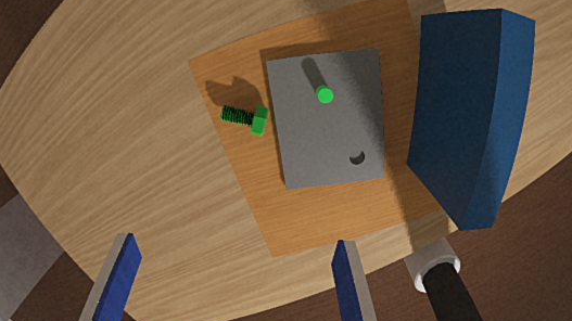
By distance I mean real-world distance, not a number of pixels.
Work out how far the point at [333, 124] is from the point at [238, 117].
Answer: 111 mm
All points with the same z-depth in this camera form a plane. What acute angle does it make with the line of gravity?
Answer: 67°
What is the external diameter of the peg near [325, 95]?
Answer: 16 mm
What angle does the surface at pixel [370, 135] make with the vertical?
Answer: 90°
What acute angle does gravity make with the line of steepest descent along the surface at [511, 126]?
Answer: 90°
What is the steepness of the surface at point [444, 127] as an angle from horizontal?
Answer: 90°
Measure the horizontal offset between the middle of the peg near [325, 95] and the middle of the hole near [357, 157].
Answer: 92 mm
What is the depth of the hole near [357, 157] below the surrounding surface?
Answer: 6 mm
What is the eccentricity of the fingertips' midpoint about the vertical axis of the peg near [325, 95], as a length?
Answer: 65 mm
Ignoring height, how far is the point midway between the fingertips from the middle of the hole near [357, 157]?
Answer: 125 mm
